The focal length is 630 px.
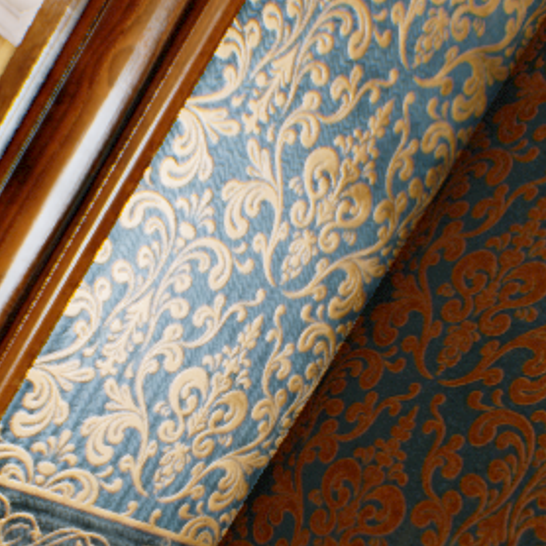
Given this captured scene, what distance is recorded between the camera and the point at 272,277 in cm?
138

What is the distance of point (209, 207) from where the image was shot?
1.25 metres

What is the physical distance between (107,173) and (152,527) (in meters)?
0.80

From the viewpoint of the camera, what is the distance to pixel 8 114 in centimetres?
103

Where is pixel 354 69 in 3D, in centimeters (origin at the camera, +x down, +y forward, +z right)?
(-39, 139, 15)

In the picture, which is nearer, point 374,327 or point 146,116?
point 146,116

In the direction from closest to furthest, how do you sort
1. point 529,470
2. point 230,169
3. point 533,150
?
1. point 529,470
2. point 230,169
3. point 533,150

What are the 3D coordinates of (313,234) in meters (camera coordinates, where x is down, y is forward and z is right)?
(-0.07, 1.42, 0.08)

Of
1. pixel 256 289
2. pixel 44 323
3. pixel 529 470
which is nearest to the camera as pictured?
pixel 44 323

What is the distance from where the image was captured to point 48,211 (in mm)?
1023

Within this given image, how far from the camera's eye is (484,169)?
1568mm

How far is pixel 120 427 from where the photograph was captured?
1.23 m

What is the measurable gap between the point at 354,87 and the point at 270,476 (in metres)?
0.88

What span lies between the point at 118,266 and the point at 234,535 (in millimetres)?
746

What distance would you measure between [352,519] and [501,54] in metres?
1.12

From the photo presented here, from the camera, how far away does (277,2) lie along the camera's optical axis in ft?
4.08

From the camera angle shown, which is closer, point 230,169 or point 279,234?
point 230,169

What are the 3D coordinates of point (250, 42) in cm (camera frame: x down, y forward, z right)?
(-40, 123, -5)

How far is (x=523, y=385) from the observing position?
48.4 inches

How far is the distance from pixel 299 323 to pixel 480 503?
1.78ft

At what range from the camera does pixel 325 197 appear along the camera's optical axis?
4.65 ft

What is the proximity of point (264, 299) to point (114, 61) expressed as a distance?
57cm

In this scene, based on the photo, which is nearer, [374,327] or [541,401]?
[541,401]
